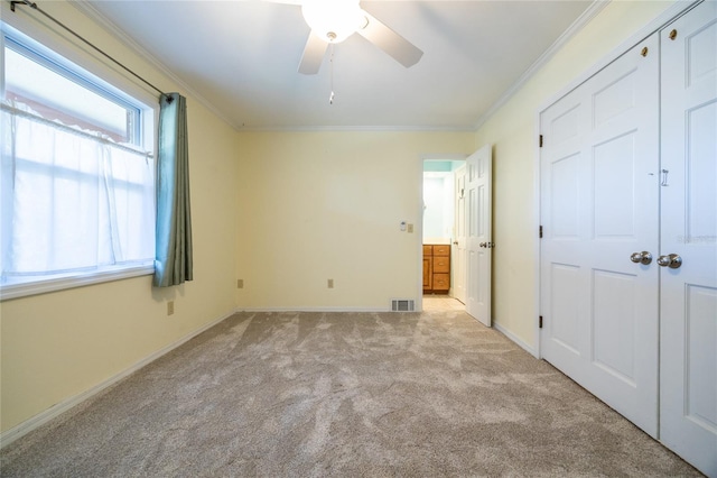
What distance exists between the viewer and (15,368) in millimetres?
1308

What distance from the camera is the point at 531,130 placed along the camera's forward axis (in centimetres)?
229

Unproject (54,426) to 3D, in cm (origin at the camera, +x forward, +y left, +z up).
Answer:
(138, 163, -101)

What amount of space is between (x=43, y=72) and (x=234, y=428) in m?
2.31

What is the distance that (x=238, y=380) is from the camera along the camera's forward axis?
1823mm

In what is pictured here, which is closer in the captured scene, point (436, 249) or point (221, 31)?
point (221, 31)

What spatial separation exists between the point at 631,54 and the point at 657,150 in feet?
1.93

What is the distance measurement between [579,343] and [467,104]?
2.50 metres

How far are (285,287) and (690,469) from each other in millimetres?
3458

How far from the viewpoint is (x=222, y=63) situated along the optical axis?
86.0 inches

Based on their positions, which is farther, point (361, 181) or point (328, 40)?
point (361, 181)

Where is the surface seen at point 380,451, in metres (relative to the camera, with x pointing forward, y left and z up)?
(1.21, -0.10, -1.00)

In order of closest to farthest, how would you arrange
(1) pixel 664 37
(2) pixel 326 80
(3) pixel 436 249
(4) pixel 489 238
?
(1) pixel 664 37 < (2) pixel 326 80 < (4) pixel 489 238 < (3) pixel 436 249

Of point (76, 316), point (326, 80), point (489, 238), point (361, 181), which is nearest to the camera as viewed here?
point (76, 316)

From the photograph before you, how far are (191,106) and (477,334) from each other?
377 cm

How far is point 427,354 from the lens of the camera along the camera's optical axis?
88.4 inches

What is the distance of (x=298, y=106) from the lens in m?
2.90

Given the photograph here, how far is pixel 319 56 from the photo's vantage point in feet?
5.24

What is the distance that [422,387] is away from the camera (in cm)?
174

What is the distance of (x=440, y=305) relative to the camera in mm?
3857

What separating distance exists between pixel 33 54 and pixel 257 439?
245cm

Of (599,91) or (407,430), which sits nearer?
(407,430)

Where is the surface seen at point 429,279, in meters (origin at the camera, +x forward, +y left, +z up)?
(4.64, -1.28, -0.74)
